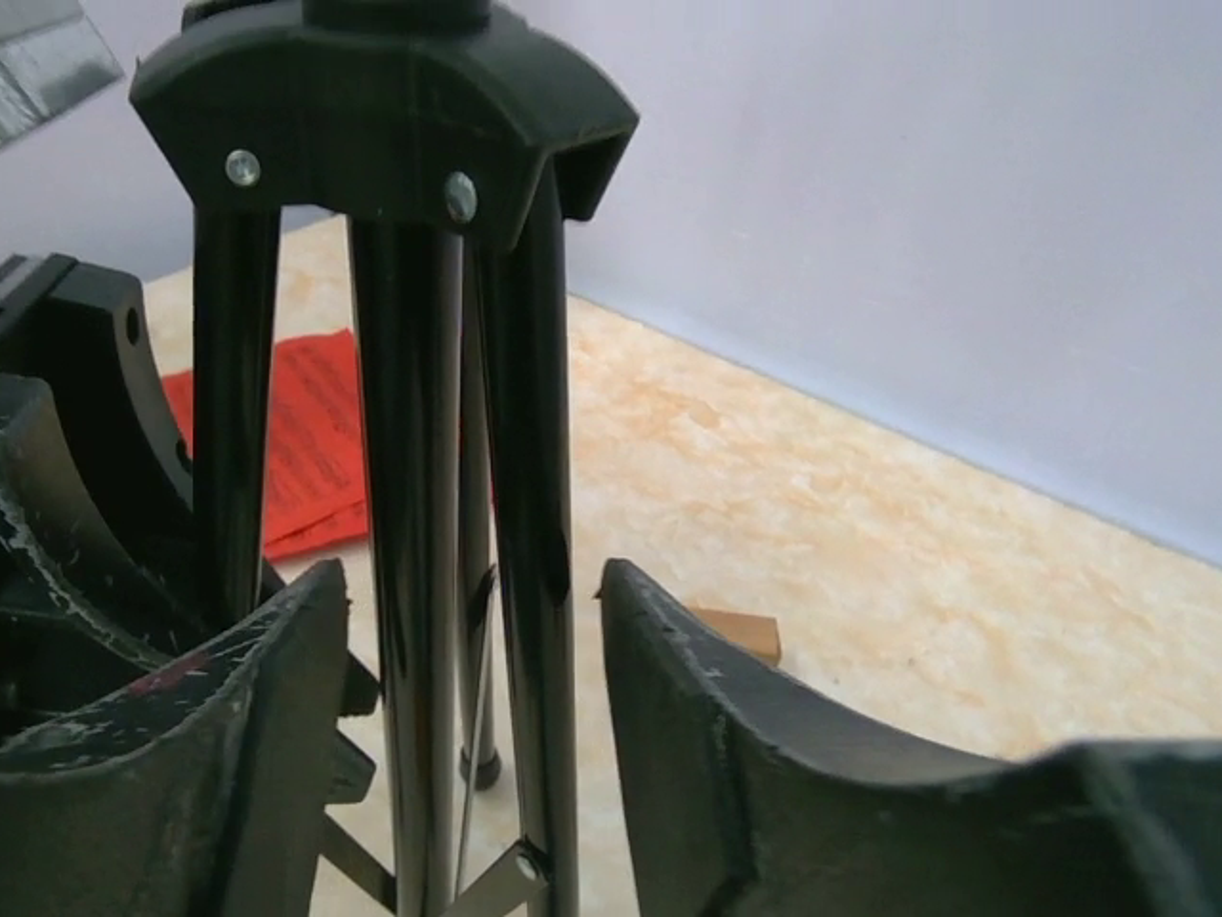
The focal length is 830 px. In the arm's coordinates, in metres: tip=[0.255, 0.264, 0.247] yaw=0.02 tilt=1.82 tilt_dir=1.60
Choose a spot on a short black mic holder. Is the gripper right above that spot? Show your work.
Short black mic holder: at (405, 113)
Spot straight below the gripper: (476, 578)
Gap right in the image ≈ -0.011 m
Gap up in the image ≈ 0.000 m
Image right, in the arm's axes = (cos(yaw), sin(yaw)) = (cos(0.02), sin(0.02)) = (1.000, 0.020)
Image up, in the arm's axes = (-sin(yaw), cos(yaw)) = (-0.020, 1.000)
Move = gap right × image right + gap up × image up = -0.011 × (1.000, 0.020) + 0.000 × (-0.020, 1.000) = (-0.011, 0.000) m
New position = tip + move = (0.255, 0.264) + (-0.011, 0.000) = (0.244, 0.264) m
Distance to move = √((-0.011)² + 0.000²) = 0.011 m
Lined up (within 0.02 m)? 0.011 < 0.02, so yes
